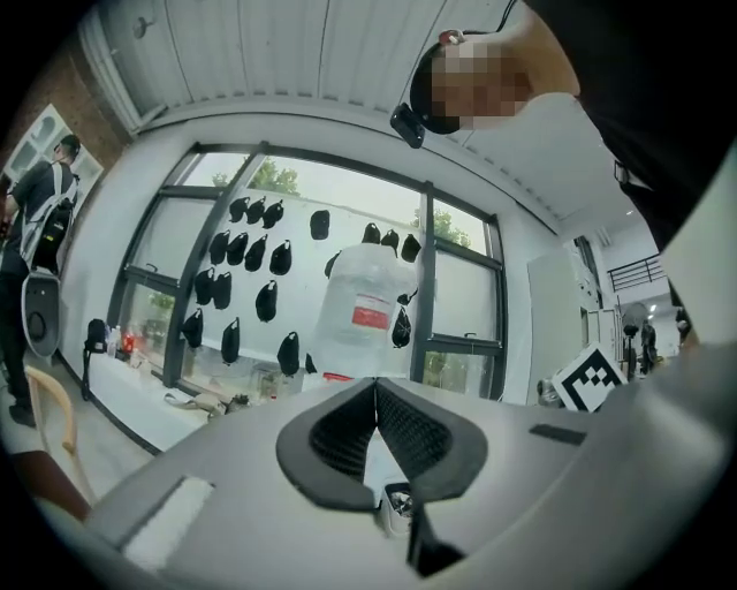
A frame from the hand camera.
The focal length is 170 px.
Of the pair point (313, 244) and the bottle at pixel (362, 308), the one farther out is point (313, 244).
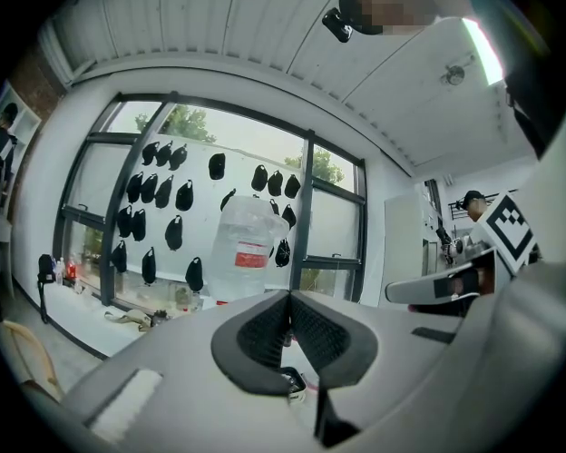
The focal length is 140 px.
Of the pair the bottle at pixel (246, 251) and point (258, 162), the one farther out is point (258, 162).
